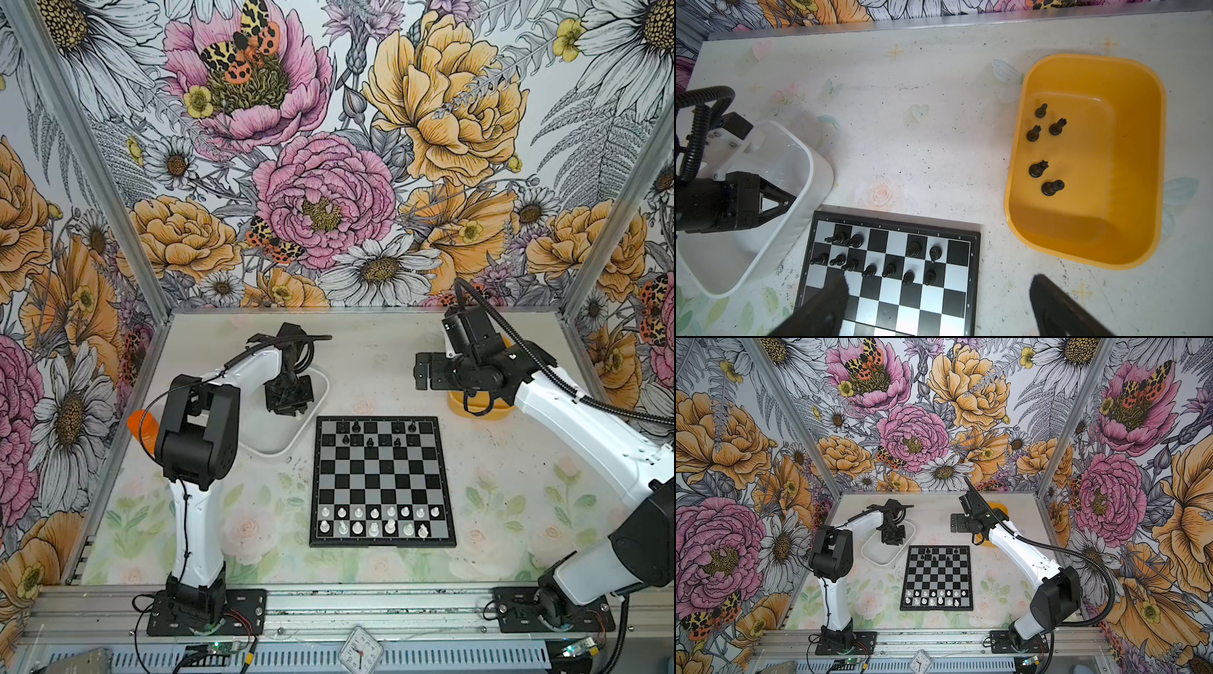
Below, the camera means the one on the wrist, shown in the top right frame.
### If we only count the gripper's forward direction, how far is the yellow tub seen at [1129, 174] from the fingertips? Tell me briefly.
Around 15.9 centimeters to go.

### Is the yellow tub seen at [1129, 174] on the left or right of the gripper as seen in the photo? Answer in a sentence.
That's right.

